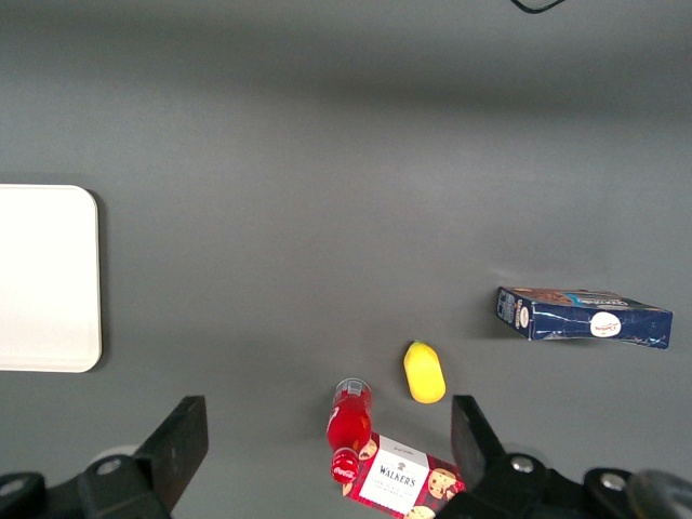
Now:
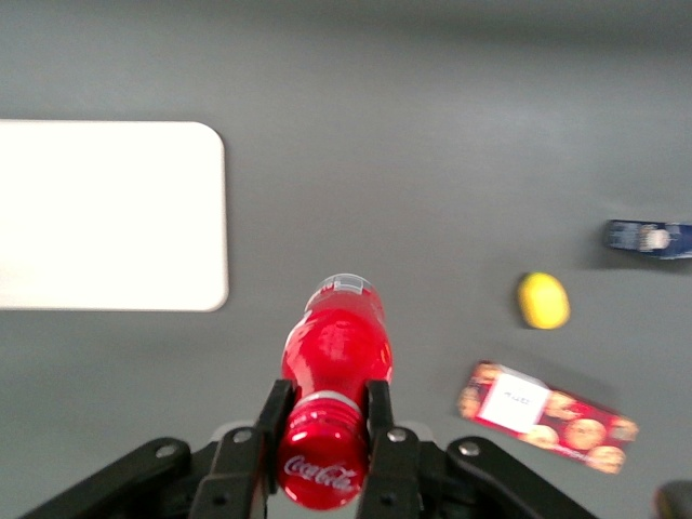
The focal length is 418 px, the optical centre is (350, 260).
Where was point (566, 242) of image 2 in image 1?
[453, 309]
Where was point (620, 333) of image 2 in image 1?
[515, 406]
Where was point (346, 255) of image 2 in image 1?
[223, 319]
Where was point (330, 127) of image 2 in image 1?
[205, 188]
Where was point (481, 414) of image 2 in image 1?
[359, 492]
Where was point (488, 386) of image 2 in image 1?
[364, 462]
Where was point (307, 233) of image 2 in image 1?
[183, 295]
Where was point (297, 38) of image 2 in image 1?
[172, 101]
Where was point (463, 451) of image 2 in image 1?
on the gripper
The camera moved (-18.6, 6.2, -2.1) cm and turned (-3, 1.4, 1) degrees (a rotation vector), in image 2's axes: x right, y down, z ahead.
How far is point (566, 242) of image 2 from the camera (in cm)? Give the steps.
Match in image 1: (453, 309)
Lens distortion: small
Corrected for the turn = (453, 309) rotated by (3, -1.4, -1) degrees = (442, 285)
Disparity in x = 442 − 566 = -124 px
Pixels from centre = 442 − 350 = 92 px
Depth = (focal length × move right − pixels from centre × move ahead) / disparity = (418 × (-18.6) − 92 × (-2.1)) / (-124) = (-7774.8 − (-193.2)) / (-124) = -7581.6 / (-124) = 61.1 cm
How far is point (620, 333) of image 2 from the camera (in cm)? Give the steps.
Match in image 1: (515, 406)
Lens distortion: small
Corrected for the turn = (515, 406) rotated by (3, -1.4, -1) degrees = (503, 378)
Disparity in x = 503 − 620 = -117 px
Pixels from centre = 503 − 350 = 153 px
Depth = (focal length × move right − pixels from centre × move ahead) / disparity = (418 × (-18.6) − 153 × (-2.1)) / (-117) = (-7774.8 − (-321.3)) / (-117) = -7453.5 / (-117) = 63.7 cm
